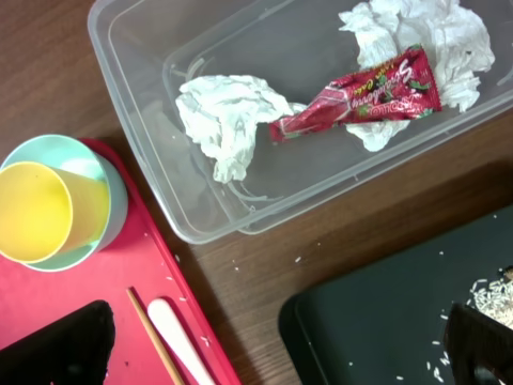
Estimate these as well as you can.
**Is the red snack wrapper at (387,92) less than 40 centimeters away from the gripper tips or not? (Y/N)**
Y

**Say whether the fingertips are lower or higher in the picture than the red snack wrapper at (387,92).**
lower

